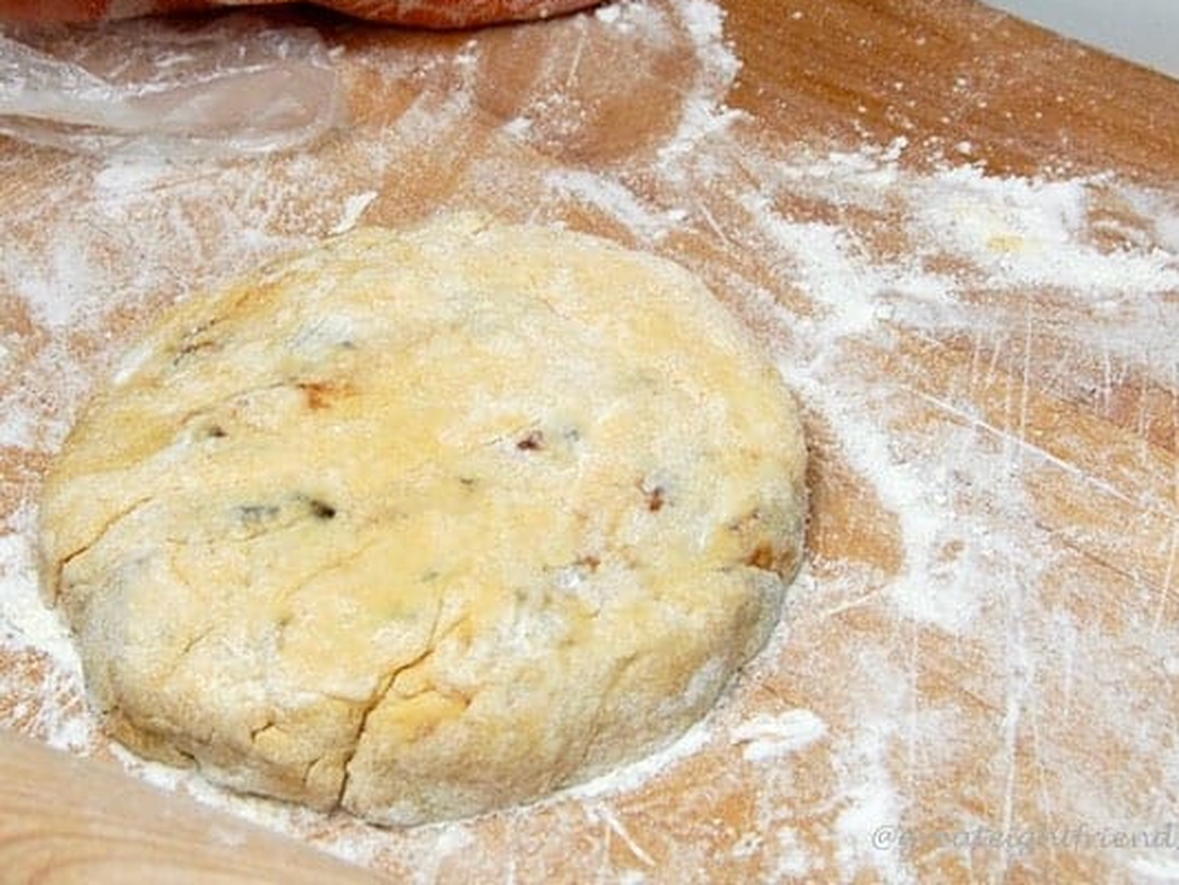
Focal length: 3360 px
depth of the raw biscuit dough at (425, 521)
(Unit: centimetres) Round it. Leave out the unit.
55
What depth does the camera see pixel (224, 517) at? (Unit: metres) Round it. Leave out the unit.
0.55
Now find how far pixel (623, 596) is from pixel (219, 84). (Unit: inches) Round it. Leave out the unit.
8
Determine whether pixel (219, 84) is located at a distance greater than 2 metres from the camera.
No.
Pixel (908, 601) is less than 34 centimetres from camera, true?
No.
